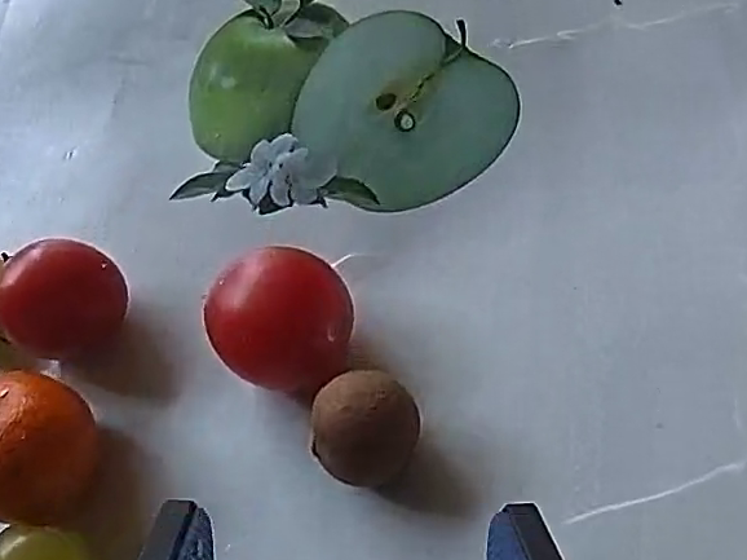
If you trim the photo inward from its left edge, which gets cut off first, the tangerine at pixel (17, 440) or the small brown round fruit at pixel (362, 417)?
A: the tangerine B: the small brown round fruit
A: the tangerine

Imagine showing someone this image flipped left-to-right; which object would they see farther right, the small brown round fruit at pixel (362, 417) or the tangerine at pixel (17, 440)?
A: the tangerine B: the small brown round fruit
A: the tangerine

